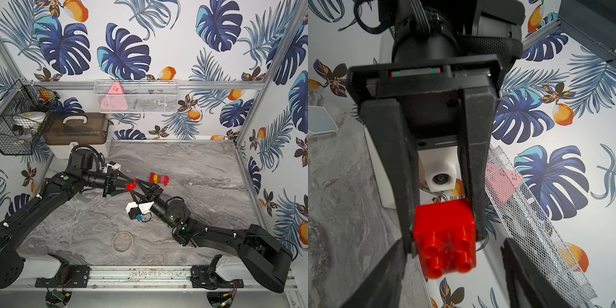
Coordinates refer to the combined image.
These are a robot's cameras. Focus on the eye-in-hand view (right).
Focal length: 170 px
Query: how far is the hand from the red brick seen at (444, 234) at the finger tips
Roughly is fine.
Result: 1 cm
